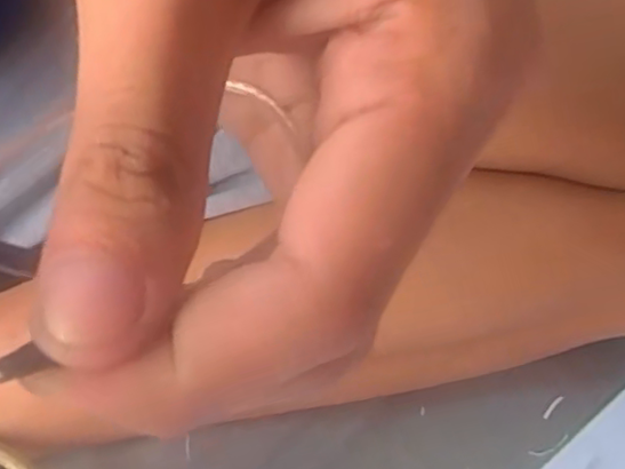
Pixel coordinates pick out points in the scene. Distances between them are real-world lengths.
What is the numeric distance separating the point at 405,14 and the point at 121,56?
0.119 ft

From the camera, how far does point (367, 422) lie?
0.338 metres

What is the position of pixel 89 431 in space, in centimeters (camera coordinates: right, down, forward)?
(-9.9, 8.7, 31.0)

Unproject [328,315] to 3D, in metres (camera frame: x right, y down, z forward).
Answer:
(0.002, 0.010, 0.090)

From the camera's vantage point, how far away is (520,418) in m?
0.344

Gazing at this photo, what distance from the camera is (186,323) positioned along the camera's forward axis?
0.091 meters

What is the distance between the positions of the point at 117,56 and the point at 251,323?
0.037m

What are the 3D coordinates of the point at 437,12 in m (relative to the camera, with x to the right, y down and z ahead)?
(0.015, -0.028, 0.095)

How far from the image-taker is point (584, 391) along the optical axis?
0.344 m

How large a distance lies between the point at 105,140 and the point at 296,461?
0.265 metres

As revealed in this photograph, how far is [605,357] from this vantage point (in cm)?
34.9

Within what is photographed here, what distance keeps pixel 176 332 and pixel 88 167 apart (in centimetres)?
2.4

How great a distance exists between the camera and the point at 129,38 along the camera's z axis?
9.0cm

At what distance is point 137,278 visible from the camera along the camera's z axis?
9.0cm

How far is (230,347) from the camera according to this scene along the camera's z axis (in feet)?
0.289

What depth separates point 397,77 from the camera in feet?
0.311

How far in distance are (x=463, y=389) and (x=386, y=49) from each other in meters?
0.278
